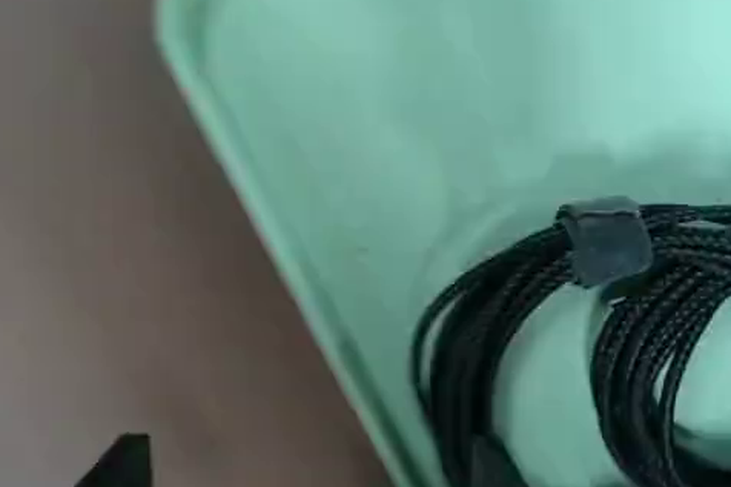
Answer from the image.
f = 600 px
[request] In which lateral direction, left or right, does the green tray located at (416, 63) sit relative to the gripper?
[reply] right
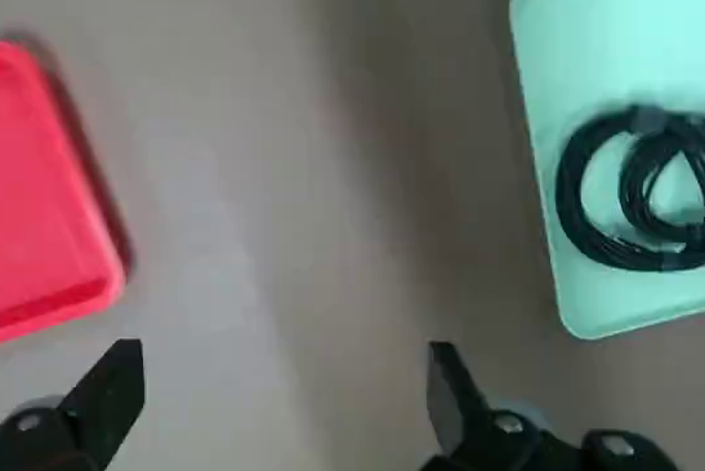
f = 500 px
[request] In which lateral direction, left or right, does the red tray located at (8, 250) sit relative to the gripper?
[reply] left
